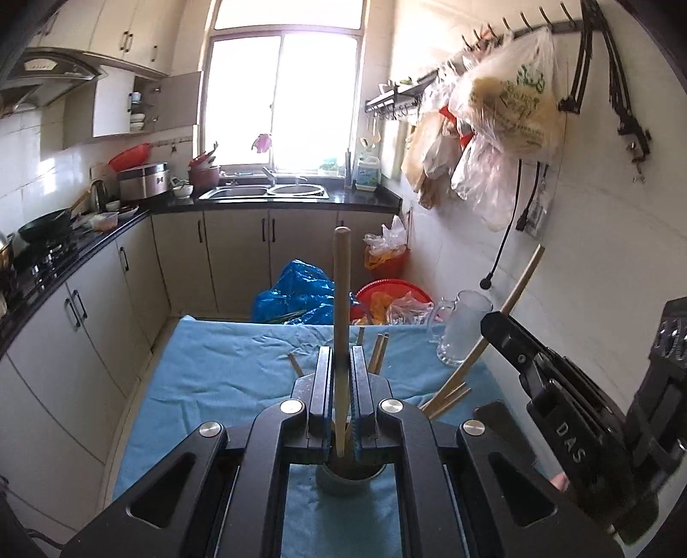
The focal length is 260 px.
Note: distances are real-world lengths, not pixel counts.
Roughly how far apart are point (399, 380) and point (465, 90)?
0.62 m

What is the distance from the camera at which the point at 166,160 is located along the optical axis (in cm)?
148.0

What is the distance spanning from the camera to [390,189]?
1.54 metres

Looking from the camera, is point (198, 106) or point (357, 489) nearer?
point (357, 489)

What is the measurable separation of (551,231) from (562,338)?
0.24m

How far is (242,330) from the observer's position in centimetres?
55.6

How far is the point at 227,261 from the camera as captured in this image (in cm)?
142.8

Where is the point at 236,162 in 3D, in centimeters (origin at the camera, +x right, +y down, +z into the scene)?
(-78.5, -92.7, 171.3)

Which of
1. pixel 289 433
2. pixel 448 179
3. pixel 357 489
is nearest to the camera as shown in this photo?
pixel 289 433

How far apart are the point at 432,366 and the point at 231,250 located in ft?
4.11

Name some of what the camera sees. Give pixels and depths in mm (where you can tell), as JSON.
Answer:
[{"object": "holder cup", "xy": [349, 477], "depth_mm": 244}, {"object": "sink", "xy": [265, 191], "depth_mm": 1490}, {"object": "bright window", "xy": [283, 95]}, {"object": "wooden chopstick", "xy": [341, 300]}, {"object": "black countertop", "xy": [301, 202], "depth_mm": 1325}]

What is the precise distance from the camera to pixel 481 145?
0.53 m

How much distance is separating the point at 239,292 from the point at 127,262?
2.365 ft

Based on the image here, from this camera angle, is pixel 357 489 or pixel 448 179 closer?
pixel 357 489

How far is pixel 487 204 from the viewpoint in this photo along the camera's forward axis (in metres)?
0.60

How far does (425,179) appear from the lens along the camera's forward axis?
932mm

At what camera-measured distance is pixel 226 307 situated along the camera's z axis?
62.45 inches

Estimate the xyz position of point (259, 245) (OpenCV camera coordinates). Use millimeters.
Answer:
(-458, -228, 1408)
